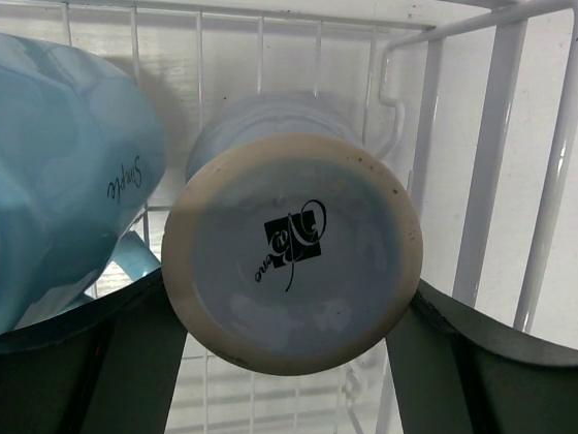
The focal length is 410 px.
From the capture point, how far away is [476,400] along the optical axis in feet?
0.214

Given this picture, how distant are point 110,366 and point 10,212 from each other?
0.037 m

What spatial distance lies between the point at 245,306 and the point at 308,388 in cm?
21.1

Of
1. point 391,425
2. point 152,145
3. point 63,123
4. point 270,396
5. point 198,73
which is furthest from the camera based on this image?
point 391,425

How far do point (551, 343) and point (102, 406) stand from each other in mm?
90

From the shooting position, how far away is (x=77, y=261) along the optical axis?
3.66 inches

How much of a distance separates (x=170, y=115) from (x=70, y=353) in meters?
0.171

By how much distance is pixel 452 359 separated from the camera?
7.6 centimetres

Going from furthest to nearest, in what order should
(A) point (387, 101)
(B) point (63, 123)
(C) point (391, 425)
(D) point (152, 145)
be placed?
(C) point (391, 425)
(A) point (387, 101)
(D) point (152, 145)
(B) point (63, 123)

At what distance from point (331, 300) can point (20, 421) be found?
2.78 inches

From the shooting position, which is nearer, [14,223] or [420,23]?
[14,223]

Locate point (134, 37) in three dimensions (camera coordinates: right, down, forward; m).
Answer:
(-0.077, -0.090, 0.204)

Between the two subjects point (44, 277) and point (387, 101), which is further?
point (387, 101)

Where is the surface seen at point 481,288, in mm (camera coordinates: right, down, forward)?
(142, 53, 291)

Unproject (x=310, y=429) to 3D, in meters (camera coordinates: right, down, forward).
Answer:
(0.016, 0.160, 0.302)

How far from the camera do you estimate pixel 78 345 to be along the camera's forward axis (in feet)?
0.249

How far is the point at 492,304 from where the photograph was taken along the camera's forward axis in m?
0.297

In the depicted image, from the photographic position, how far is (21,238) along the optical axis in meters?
0.077

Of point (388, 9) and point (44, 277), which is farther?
point (388, 9)

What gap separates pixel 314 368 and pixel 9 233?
7.7 centimetres

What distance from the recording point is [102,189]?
100 mm

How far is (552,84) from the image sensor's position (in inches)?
10.02

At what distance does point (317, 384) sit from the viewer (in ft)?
0.952
